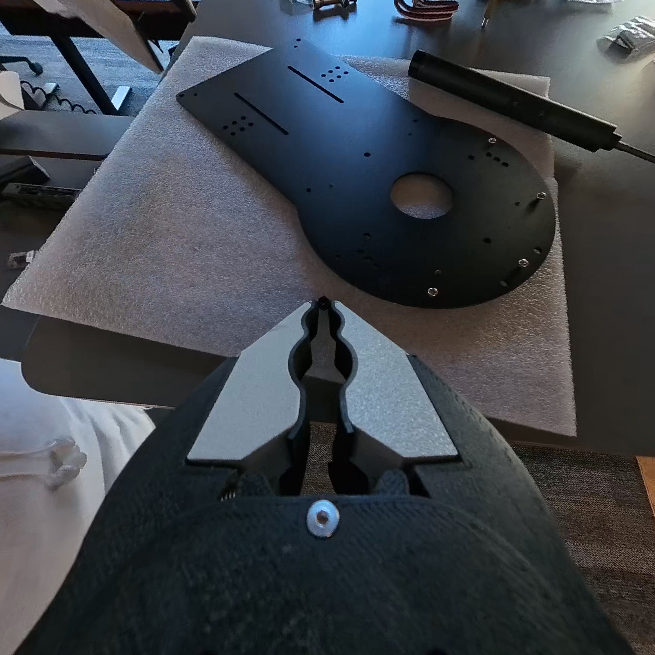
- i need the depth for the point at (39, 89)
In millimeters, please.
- 1855 mm
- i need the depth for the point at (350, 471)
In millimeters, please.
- 136 mm
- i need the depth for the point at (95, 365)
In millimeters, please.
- 147 mm
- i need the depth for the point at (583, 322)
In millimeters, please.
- 155 mm
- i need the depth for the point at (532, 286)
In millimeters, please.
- 162 mm
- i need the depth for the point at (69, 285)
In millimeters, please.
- 161 mm
